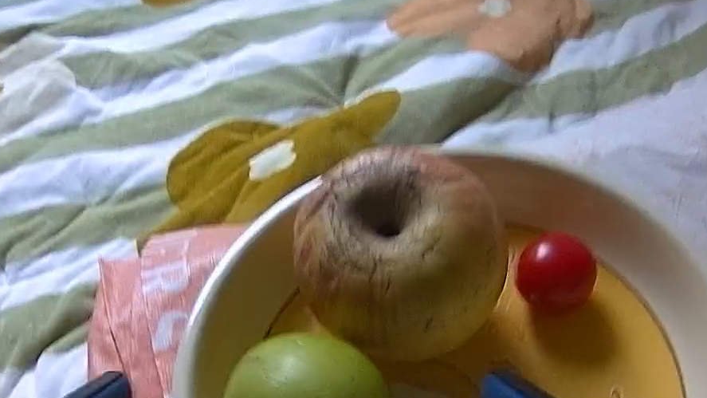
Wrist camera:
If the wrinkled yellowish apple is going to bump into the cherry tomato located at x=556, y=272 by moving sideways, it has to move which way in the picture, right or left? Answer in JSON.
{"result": "right"}
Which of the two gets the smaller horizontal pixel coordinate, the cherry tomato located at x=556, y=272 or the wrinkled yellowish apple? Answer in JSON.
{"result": "the wrinkled yellowish apple"}
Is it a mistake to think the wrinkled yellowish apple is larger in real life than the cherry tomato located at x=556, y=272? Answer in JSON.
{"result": "no"}
